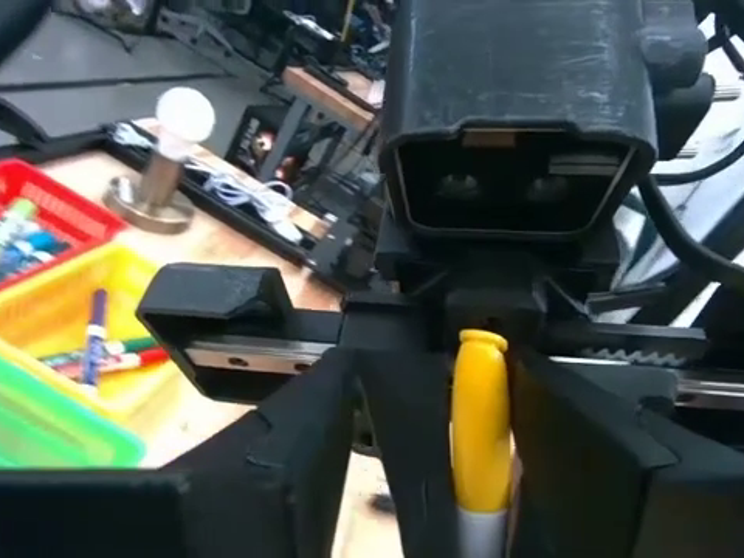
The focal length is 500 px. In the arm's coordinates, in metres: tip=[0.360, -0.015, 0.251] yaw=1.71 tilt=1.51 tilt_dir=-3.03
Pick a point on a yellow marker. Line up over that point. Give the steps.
Yellow marker: pixel (481, 427)
Spot straight below the gripper: (435, 371)
Error right in the picture ≈ 0.009 m
Error up in the picture ≈ -0.013 m
Picture right, in the arm's axes = (cos(yaw), sin(yaw)) = (cos(1.71), sin(1.71)) = (-0.139, 0.990)
Picture up, in the arm's axes = (-sin(yaw), cos(yaw)) = (-0.990, -0.139)
Move = error right * picture right + error up * picture up = 0.009 * (-0.139, 0.990) + (-0.013) * (-0.990, -0.139) = (0.012, 0.011) m
New position = tip + move = (0.360, -0.015) + (0.012, 0.011) = (0.372, -0.004) m
Distance to move = sqrt(0.012^2 + 0.011^2) = 0.016 m
Already lined up (within 0.02 m)? 0.016 < 0.02, so yes
